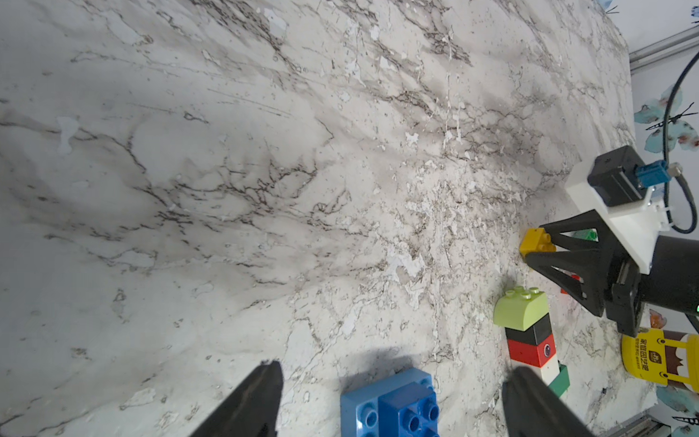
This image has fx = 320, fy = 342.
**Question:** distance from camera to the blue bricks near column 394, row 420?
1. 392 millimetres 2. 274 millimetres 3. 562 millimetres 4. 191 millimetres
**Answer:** 4

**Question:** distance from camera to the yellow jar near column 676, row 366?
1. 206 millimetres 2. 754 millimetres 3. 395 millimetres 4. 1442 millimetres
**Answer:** 3

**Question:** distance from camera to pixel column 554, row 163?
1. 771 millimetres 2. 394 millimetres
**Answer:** 2

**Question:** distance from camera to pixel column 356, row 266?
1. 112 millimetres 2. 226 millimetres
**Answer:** 2

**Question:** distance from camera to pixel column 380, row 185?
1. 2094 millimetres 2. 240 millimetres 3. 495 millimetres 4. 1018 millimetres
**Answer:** 2

